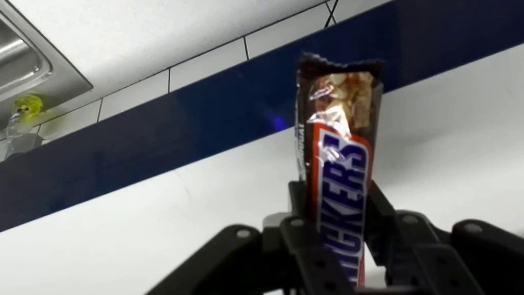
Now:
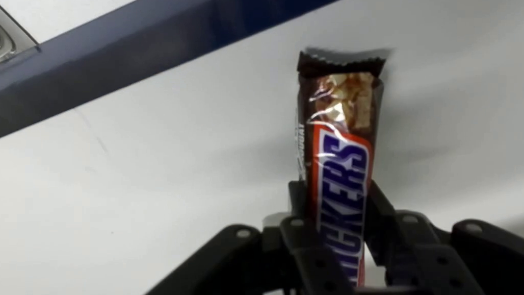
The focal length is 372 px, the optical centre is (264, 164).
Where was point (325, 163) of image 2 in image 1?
moved
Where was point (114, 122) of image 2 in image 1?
[200, 179]
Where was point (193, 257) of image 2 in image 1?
on the gripper
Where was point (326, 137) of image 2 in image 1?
moved
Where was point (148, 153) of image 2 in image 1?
[220, 198]
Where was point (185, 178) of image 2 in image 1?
[244, 214]
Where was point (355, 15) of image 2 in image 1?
hidden
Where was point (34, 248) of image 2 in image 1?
[123, 265]
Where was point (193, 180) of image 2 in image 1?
[250, 215]
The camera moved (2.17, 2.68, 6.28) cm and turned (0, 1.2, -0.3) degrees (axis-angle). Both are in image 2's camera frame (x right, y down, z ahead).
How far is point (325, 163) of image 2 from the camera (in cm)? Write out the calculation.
In image 1: it moved, so can't triangulate
Depth ~ 14.0 cm
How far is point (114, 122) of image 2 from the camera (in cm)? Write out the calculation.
In image 1: (200, 179)
Lens distortion: small
Without the rotation = (200, 179) rotated by (0, -1.2, 0.3) degrees = (192, 179)
Disparity in x = 192 - 114 = 78 px
Pixels from centre = 192 - 264 = -72 px
Depth = (focal length * move right - pixels from centre * move ahead) / disparity = (372 * 2.17 - (-72) * 6.28) / 78 = (807.24 - (-452.16)) / 78 = 1259.4 / 78 = 16.1 cm
